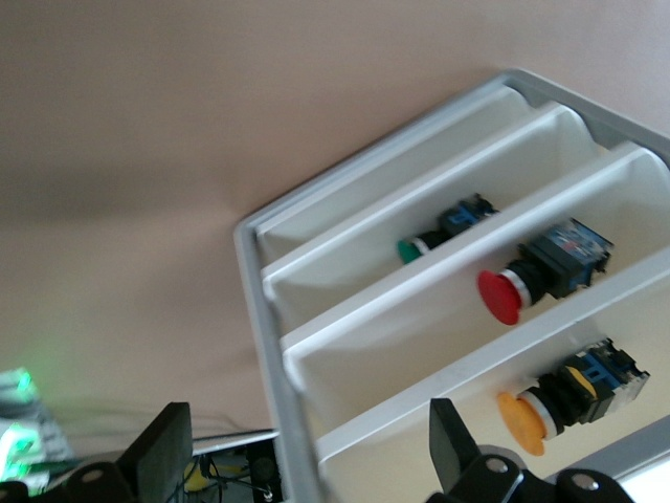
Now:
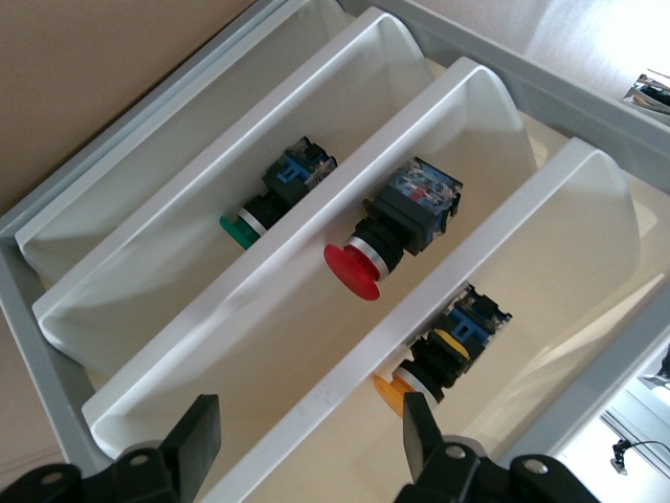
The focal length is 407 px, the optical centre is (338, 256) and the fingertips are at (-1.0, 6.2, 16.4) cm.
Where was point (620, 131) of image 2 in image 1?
out of view
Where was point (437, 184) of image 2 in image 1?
[588, 241]
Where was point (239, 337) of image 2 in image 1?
[387, 333]
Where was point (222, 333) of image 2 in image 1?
[376, 324]
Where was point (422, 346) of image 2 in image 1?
[550, 378]
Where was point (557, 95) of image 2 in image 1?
out of view
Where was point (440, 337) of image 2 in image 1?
[569, 372]
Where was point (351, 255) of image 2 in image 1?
[500, 282]
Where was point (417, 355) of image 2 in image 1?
[543, 384]
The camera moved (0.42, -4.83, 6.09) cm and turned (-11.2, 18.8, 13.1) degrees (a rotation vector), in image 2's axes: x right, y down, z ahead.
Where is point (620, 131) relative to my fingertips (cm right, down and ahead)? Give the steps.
In image 1: out of view, so can't triangulate
Depth ≈ 17.3 cm
Right of the camera = (x − centre x) × depth ÷ focal length = (620 − 338) × 17.3 ÷ 407 = 12.0 cm
Down from the camera = (y − centre y) × depth ÷ focal length = (131 − 256) × 17.3 ÷ 407 = -5.3 cm
From the fingertips = (right, down, depth) − fingertips = (12.0, -5.3, 17.3) − (-1.0, 6.2, 16.4) = (13.0, -11.5, 0.9) cm
Between the fingers? no
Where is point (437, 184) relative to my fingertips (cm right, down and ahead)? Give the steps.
In image 1: (588, 241)
Lens distortion: small
Without the rotation = (588, 241) rotated by (11.2, -18.8, -13.1) degrees = (419, 129)
Parallax in y = 129 − 184 = -55 px
Pixels from centre = 129 − 256 = -127 px
Depth = (focal length × move down − pixels from centre × move ahead) ÷ parallax = (407 × (-4.83) − (-127) × 6.09) ÷ (-55) = (-1965.81 − (-773.43)) ÷ (-55) = -1192.38 ÷ (-55) = 21.7 cm
Right of the camera = (x − centre x) × depth ÷ focal length = (437 − 338) × 21.7 ÷ 407 = 5.3 cm
Down from the camera = (y − centre y) × depth ÷ focal length = (184 − 256) × 21.7 ÷ 407 = -3.8 cm
From the fingertips = (right, down, depth) − fingertips = (5.3, -3.8, 21.7) − (-1.0, 6.2, 16.4) = (6.3, -10.0, 5.3) cm
Between the fingers? no
